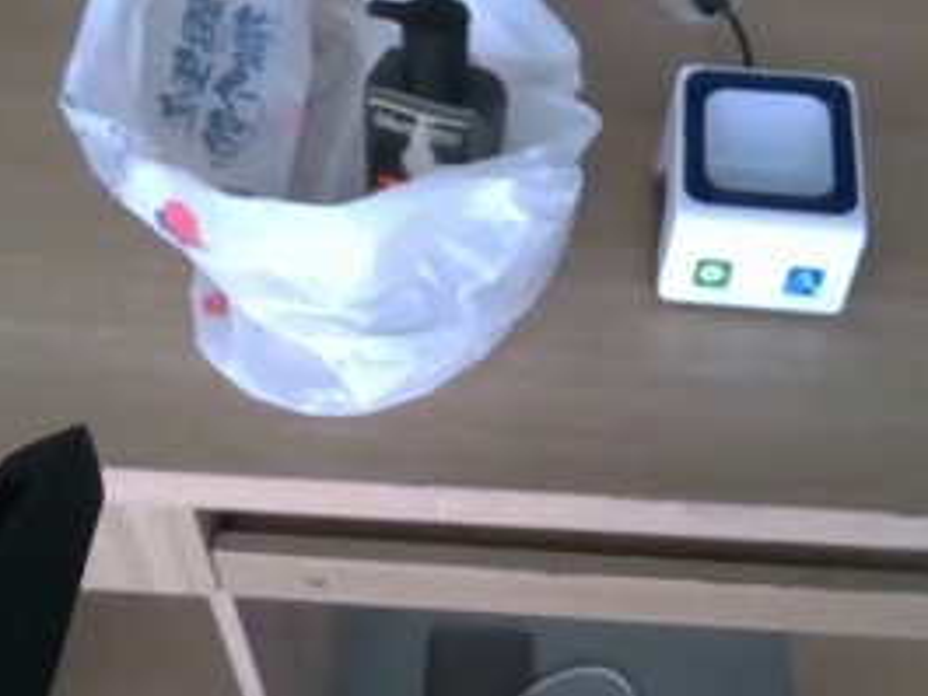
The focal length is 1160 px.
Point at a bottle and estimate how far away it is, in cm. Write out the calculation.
Location: (428, 96)
Edges: (365, 94), (506, 94)
Size in pixels = 506 - 365 = 141 px
Actual size ~ 6.5 cm
Depth = focal length * actual size / size in pixels = 1160 * 6.5 / 141 = 53.5 cm
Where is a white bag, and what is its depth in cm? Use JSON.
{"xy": [358, 292], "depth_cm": 50.1}
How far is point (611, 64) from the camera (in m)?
0.707
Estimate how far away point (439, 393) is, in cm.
56.3
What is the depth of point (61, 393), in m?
0.561
